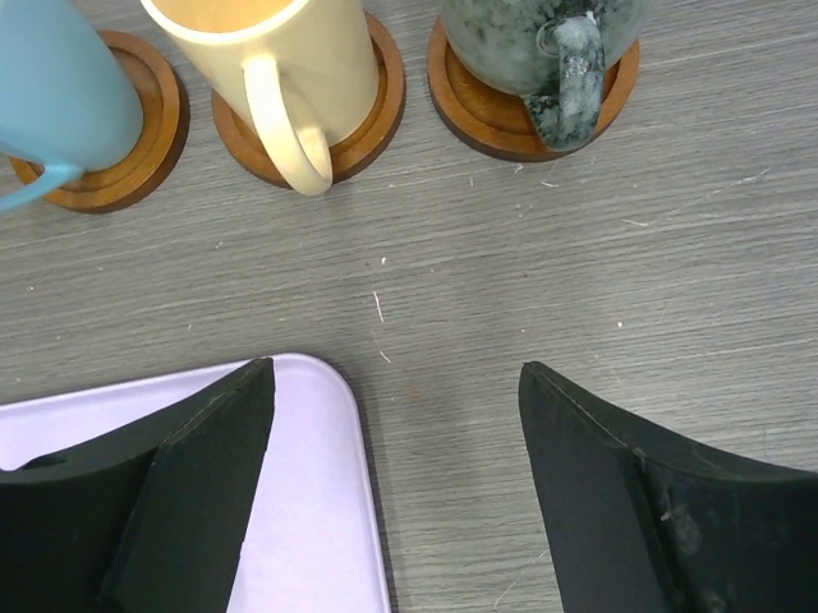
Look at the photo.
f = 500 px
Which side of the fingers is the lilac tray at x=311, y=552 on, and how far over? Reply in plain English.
To line the gripper up with the lilac tray, it needs to move 43 mm to the left.
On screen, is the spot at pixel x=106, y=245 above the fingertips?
Yes.
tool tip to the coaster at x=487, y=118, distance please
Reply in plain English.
The gap between the jaw tips and the coaster at x=487, y=118 is about 169 mm.
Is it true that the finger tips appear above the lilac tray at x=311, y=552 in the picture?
Yes.
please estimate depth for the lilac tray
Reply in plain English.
Along the camera's viewing axis, the lilac tray is 250 mm out.
